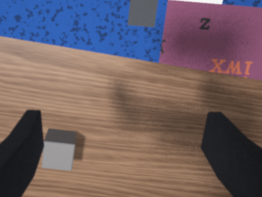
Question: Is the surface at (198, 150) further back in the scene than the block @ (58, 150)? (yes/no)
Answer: yes

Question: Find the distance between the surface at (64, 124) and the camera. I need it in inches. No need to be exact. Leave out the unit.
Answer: 11

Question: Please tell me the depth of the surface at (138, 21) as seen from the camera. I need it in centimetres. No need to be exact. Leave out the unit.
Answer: 26

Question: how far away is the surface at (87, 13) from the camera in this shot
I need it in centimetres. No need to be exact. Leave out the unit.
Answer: 25

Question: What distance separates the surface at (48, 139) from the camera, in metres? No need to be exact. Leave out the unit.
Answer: 0.25

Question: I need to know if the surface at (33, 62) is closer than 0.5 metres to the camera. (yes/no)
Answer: yes

